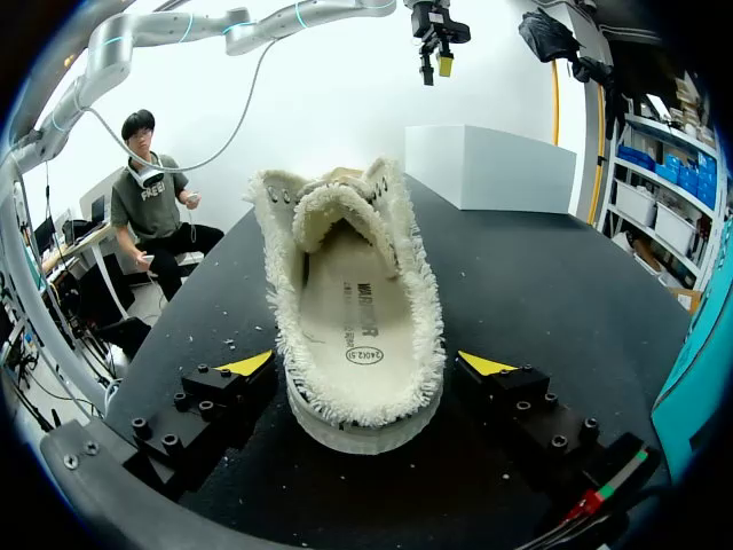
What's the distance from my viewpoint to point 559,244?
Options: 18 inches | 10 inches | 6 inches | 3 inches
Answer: 10 inches
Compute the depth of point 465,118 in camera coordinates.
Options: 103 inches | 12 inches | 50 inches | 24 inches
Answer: 50 inches
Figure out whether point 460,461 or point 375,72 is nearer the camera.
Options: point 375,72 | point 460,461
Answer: point 460,461
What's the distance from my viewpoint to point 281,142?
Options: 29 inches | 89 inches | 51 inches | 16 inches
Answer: 51 inches
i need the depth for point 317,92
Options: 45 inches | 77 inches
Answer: 45 inches
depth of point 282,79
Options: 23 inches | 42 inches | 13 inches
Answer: 42 inches
